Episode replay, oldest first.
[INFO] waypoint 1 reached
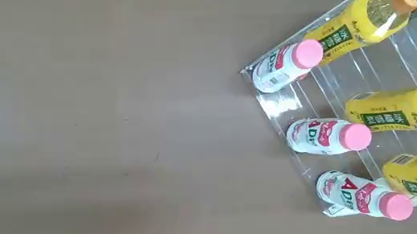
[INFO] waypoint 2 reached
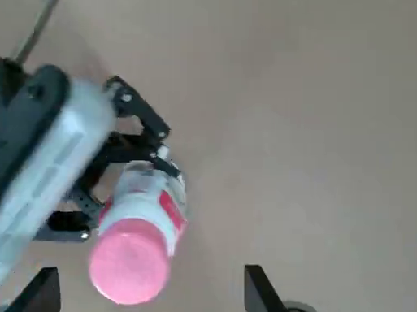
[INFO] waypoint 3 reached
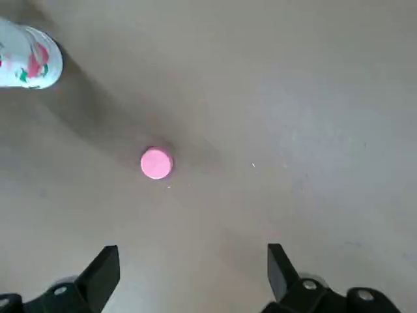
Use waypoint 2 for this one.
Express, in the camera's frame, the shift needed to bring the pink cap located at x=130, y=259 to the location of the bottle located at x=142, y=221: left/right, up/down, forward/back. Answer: Right 0.5 cm, up 1.6 cm, forward 1.4 cm
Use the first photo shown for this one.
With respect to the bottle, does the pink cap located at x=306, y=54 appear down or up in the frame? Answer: Down
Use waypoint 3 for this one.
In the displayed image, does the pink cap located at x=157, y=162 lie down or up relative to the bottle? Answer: Down
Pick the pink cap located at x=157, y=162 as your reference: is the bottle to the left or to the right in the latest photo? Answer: Left
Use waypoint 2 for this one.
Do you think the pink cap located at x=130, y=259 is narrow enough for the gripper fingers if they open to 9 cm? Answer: Yes
